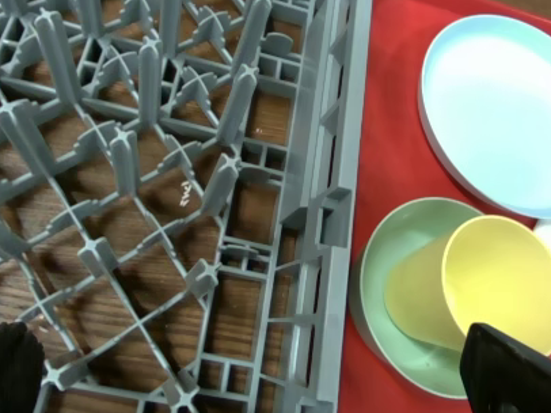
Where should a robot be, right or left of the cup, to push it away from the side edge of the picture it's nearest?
right

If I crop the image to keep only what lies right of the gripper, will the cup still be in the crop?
yes

